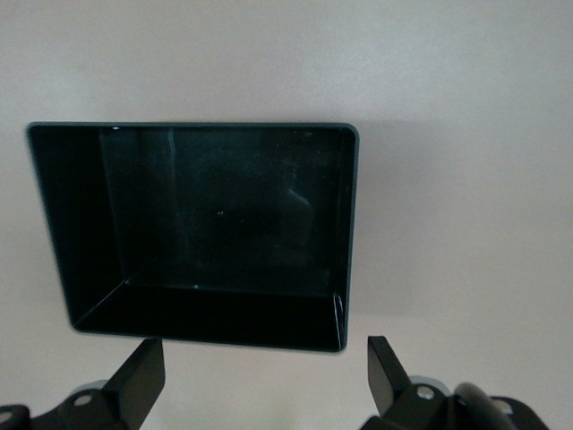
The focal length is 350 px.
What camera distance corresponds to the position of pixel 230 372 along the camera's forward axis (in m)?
0.536

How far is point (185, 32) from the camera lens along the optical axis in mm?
392

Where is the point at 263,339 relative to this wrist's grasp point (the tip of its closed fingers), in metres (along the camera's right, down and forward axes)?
(-0.017, 0.079, 0.225)

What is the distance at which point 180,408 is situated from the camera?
573mm

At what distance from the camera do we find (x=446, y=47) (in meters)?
0.366

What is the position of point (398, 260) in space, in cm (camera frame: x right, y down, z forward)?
(14.2, 5.7, 44.6)

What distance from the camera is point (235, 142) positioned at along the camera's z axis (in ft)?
1.372

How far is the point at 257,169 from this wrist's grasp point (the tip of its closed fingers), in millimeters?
287

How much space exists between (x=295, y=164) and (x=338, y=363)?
0.980 ft

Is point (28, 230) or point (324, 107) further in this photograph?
point (28, 230)

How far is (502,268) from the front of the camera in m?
0.433

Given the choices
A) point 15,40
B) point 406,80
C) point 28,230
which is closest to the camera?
point 406,80

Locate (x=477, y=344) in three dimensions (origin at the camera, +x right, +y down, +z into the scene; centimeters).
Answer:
(25.8, 17.5, 47.0)

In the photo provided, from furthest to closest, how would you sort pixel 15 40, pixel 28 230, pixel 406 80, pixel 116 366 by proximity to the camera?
pixel 116 366
pixel 28 230
pixel 15 40
pixel 406 80

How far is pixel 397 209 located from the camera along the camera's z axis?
426mm

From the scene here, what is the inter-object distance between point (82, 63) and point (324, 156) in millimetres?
314

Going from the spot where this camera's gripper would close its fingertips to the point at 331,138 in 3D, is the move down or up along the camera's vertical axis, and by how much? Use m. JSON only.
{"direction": "up", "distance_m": 0.151}

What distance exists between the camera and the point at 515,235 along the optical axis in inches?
16.46

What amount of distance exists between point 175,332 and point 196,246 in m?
0.116

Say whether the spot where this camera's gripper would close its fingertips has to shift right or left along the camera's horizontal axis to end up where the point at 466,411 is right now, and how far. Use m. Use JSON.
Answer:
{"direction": "right", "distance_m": 0.063}

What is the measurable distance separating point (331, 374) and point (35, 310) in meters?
0.477

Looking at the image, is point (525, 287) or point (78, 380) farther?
point (78, 380)

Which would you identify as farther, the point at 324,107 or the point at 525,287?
the point at 525,287

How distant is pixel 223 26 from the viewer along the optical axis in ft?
1.264

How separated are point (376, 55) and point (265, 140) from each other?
15.4cm

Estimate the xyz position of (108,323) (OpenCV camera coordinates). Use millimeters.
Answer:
(-213, 127, 407)

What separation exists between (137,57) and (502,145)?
0.435m
